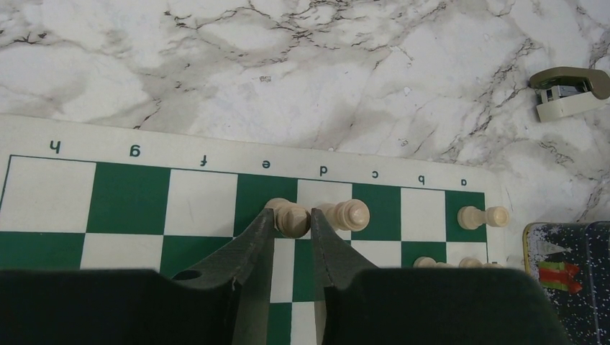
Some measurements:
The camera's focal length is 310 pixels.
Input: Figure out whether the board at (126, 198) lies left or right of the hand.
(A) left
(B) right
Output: A
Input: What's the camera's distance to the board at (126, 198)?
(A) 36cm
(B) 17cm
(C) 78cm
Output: B
